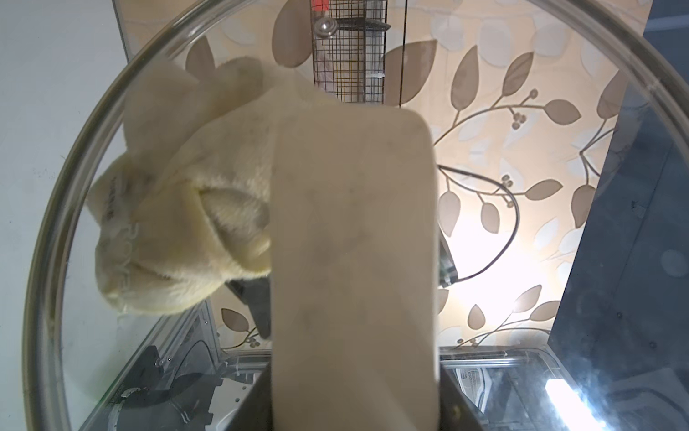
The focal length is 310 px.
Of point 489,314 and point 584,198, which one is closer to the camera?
point 584,198

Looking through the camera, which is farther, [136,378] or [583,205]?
[583,205]

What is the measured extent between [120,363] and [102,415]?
64 millimetres

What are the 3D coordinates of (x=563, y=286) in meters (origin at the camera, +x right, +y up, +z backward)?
(0.578, -0.174, -0.785)

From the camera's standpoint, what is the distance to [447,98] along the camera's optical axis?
590 mm

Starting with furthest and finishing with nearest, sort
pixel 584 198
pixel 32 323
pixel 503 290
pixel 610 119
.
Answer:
pixel 503 290 > pixel 584 198 > pixel 610 119 > pixel 32 323

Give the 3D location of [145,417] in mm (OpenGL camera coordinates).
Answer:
(-288, -273, -466)

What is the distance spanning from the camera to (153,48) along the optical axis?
15.6 cm

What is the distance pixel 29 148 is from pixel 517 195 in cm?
81.5

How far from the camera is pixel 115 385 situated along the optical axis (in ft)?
1.57

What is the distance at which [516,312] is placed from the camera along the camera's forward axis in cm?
81.5

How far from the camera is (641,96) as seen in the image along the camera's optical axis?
4.54 inches

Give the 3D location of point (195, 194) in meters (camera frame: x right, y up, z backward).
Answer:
(-0.067, 0.009, -0.140)

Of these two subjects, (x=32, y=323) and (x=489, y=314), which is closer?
(x=32, y=323)

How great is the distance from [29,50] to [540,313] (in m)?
1.09

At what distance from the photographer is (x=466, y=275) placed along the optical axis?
2.498 feet

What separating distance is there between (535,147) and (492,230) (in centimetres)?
19.4

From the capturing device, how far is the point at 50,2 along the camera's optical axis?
0.37m

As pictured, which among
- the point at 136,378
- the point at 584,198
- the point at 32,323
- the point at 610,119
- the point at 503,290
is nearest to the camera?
the point at 32,323

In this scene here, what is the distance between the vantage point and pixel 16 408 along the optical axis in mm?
346

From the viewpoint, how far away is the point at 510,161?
64.6 centimetres

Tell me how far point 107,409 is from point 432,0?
0.80 m

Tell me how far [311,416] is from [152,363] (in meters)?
0.62
